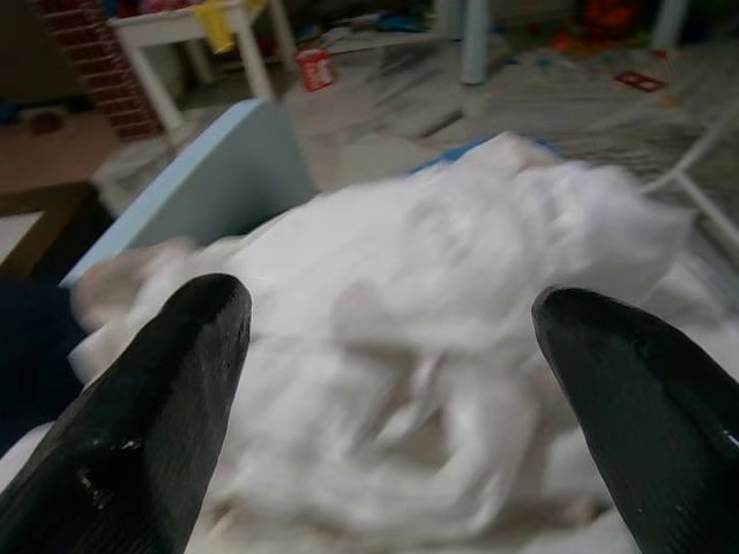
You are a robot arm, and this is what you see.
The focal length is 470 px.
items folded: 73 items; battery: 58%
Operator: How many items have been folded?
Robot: 73 items have been folded.
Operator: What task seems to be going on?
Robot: The gripper seems to be handling a pile of laundry or cloth.
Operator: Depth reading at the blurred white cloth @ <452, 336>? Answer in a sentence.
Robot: From the lens, the blurred white cloth @ <452, 336> is about 146 mm away.
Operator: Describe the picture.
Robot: Two black gripper fingers are held over a blurry heap of pale fabric, with a light blue panel beside it and a cluttered floor with a small table behind.
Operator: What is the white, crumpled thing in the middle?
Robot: A heap of white cloth
